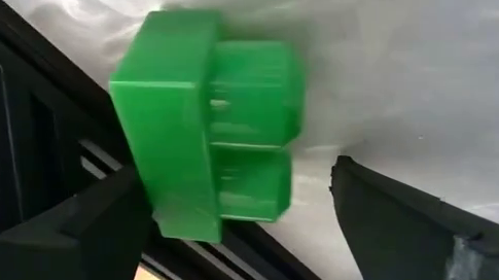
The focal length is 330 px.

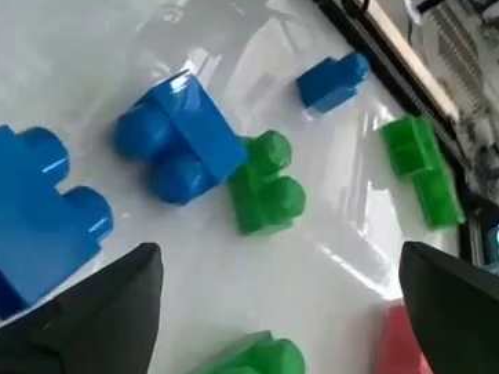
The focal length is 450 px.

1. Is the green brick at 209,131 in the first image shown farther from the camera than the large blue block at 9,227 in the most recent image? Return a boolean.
false
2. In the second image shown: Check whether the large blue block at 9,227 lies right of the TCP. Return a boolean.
false
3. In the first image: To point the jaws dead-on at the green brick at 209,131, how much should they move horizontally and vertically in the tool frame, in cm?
left: 0.8 cm; up: 2.6 cm
